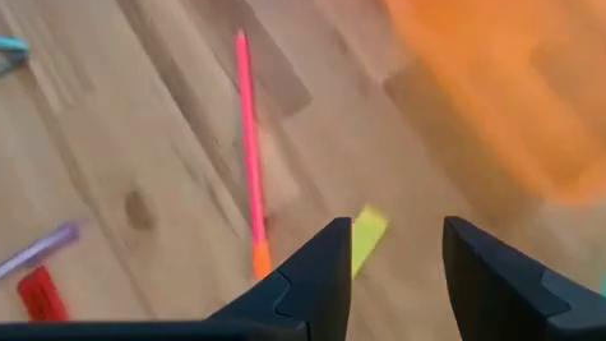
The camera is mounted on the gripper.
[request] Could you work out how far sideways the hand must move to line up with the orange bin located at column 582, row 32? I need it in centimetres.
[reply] right by 14.0
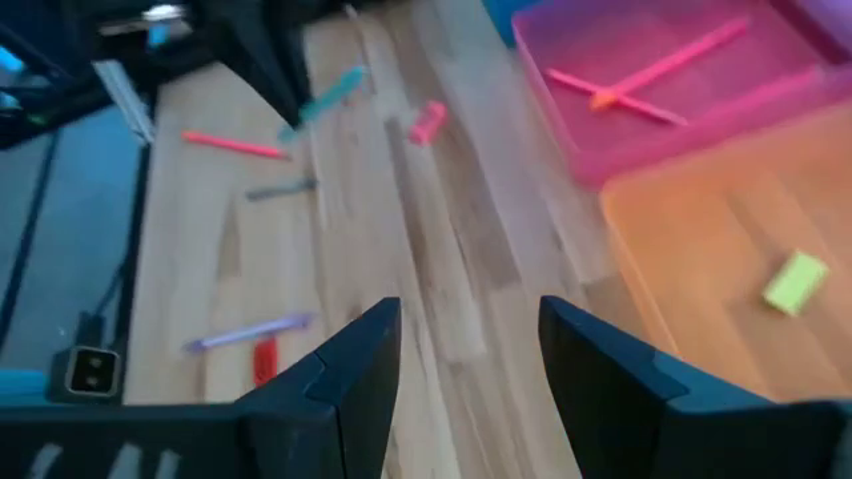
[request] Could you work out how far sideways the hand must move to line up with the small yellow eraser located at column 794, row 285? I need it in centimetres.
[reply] right by 24.7
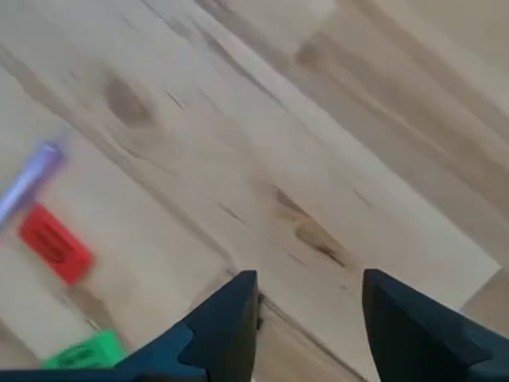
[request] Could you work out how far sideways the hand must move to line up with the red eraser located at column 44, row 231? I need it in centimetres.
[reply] left by 14.8
